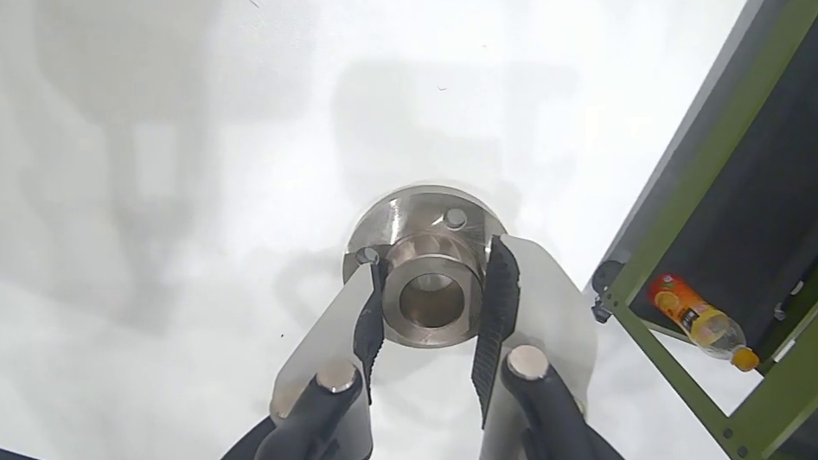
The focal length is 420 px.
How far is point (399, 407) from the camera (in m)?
0.166
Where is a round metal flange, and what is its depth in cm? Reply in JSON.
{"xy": [431, 233], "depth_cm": 12.6}
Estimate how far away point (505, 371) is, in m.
0.082
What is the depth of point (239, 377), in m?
0.159
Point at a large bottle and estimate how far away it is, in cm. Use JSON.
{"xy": [707, 326], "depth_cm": 61.3}
